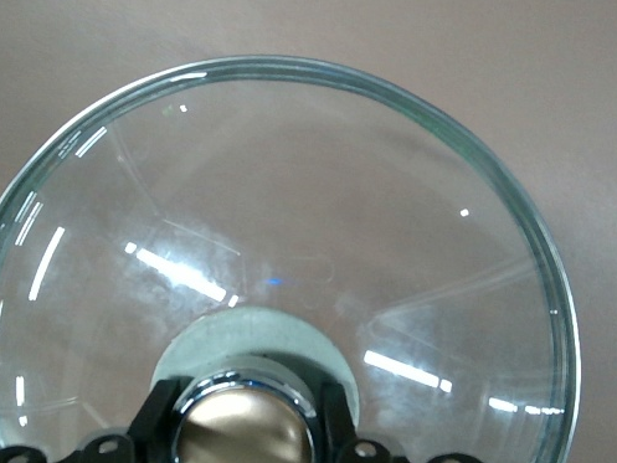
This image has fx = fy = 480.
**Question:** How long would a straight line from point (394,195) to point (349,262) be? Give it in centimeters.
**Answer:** Roughly 4.8 centimeters.

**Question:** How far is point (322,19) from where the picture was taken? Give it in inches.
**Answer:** The depth is 12.6 inches.

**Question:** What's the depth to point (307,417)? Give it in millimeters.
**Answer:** It's about 132 millimeters away.

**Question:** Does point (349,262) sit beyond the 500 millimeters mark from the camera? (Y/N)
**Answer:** N

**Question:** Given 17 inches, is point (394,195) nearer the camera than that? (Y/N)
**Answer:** Y

